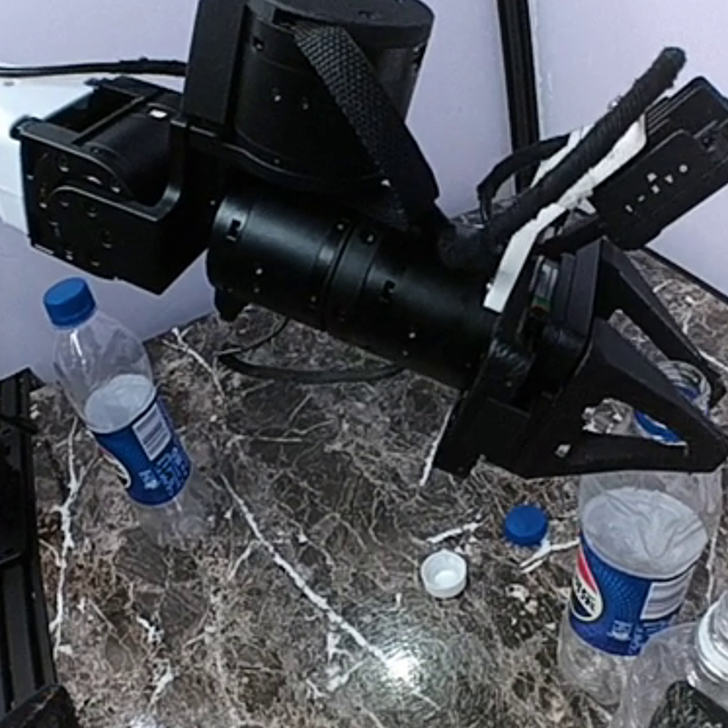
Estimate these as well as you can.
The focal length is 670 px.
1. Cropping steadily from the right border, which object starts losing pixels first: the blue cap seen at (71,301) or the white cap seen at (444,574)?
the white cap
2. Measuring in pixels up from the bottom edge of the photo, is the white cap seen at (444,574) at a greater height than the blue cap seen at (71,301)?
no
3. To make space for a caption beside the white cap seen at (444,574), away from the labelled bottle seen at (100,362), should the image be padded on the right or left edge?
right
